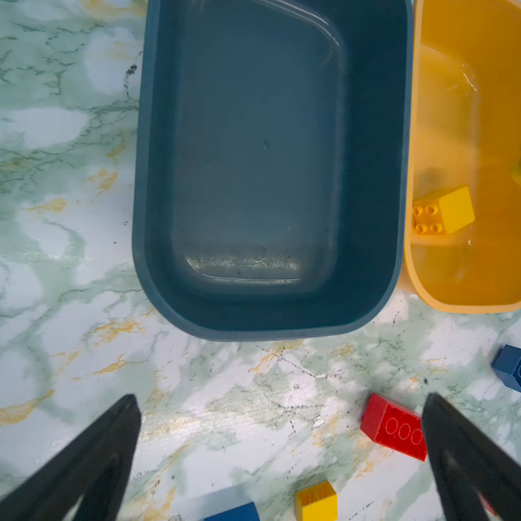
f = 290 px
Is the x-value of the yellow brick at (318, 498) larger than that of the square blue brick at (514, 367) in the image?
no
Which way, left or right, should the view swing so the shot moves off the square blue brick at (514, 367) and onto the yellow brick at (318, 498)?
left
